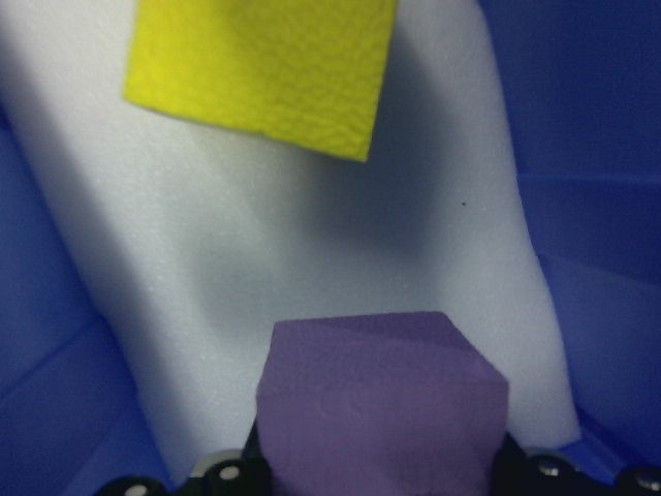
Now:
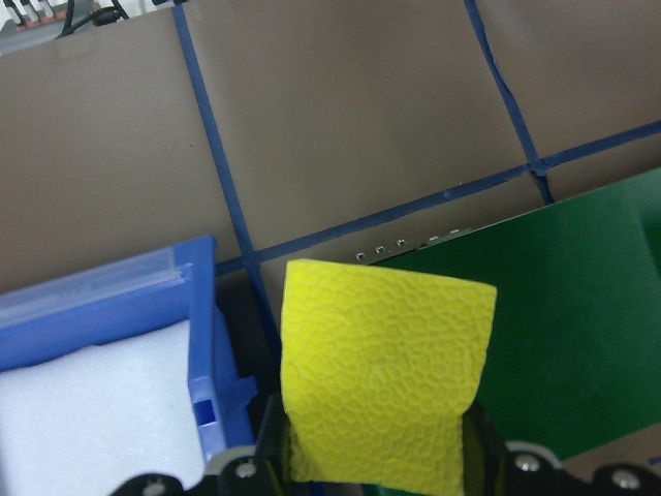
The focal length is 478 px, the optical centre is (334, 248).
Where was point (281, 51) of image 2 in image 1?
out of view
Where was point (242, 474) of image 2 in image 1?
on the gripper
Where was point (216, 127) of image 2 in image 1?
out of view
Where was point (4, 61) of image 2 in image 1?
out of view
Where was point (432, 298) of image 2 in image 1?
moved
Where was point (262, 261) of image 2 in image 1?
out of view
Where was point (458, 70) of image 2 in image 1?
out of view
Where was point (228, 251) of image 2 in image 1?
out of view
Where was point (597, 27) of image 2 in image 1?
out of view
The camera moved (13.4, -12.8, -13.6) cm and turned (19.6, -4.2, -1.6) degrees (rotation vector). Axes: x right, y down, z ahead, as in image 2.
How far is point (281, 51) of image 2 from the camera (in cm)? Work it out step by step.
In image 1: out of view, so can't triangulate
Depth ≈ 39.9 cm
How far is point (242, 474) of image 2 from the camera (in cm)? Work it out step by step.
In image 1: it moves with the camera, so can't triangulate
Depth ≈ 10.7 cm
